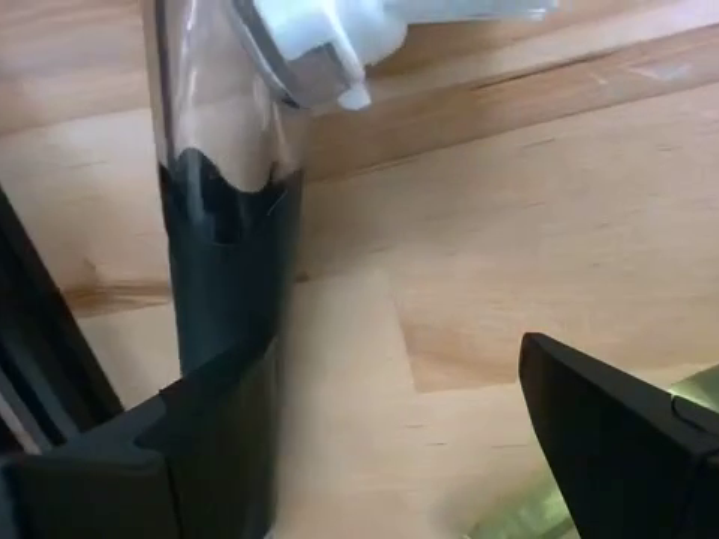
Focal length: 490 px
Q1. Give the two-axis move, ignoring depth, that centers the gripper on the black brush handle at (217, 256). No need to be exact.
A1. 4 centimetres left, 2 centimetres up.

